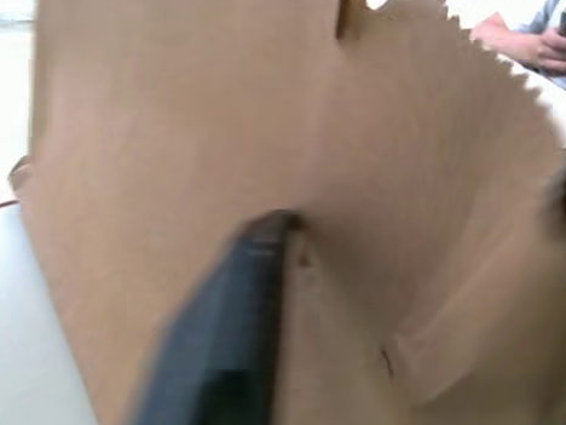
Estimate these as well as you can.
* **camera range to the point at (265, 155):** 10.6 cm.
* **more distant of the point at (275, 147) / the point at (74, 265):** The point at (74, 265).
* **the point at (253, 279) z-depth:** 7.2 cm.
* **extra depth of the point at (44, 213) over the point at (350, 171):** 11.0 cm.
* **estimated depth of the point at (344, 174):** 8.9 cm.
